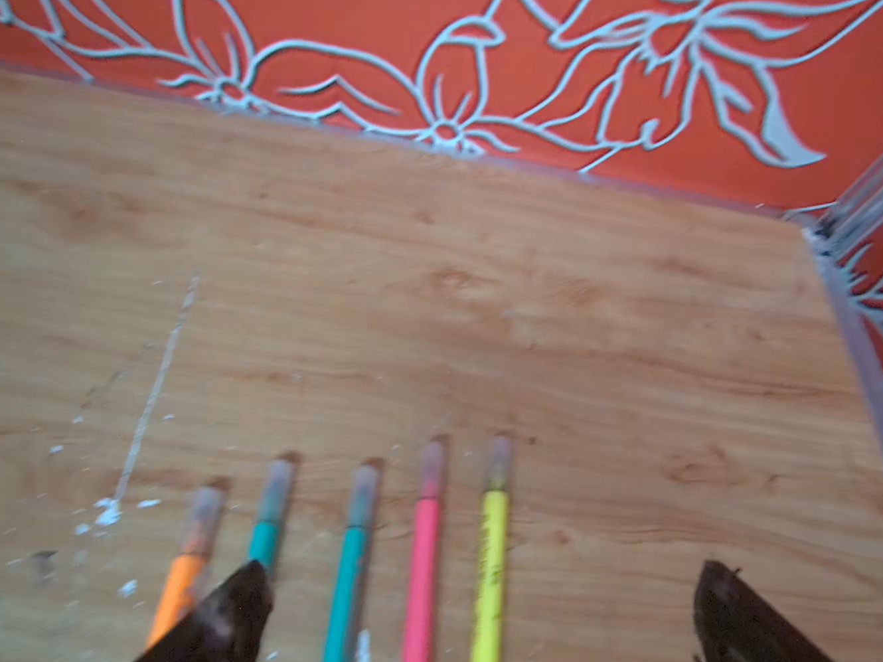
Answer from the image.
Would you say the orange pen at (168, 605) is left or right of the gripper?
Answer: Left
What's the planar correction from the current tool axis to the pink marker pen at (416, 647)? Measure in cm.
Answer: Left by 3.2 centimetres; down by 16.5 centimetres
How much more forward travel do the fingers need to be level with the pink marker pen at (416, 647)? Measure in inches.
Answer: Approximately 3.3 inches
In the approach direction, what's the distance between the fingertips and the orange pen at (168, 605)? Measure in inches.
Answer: Approximately 3.7 inches
